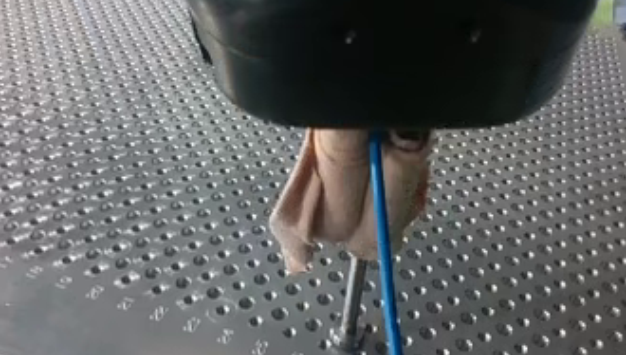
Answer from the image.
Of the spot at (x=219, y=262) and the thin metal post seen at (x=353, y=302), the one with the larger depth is the spot at (x=219, y=262).
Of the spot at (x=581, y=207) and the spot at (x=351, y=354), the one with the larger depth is the spot at (x=581, y=207).
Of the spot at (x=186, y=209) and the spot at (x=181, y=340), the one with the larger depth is the spot at (x=186, y=209).
